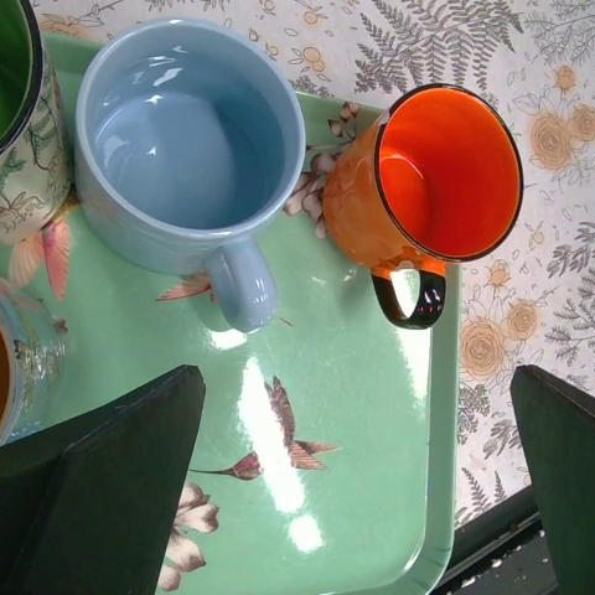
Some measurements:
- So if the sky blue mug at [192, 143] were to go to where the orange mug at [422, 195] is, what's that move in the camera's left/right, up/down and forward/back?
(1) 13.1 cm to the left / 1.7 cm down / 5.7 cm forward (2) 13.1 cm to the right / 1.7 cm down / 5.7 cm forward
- (2) 13.1 cm to the right / 1.7 cm down / 5.7 cm forward
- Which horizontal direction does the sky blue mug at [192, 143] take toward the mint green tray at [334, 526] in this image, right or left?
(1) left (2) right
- (2) right
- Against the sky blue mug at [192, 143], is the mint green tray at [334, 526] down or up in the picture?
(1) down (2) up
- (1) down
